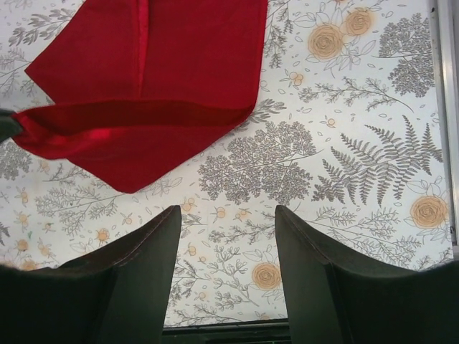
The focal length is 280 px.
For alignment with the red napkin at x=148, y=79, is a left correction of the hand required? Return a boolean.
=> True
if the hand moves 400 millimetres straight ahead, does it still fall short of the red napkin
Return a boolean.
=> False
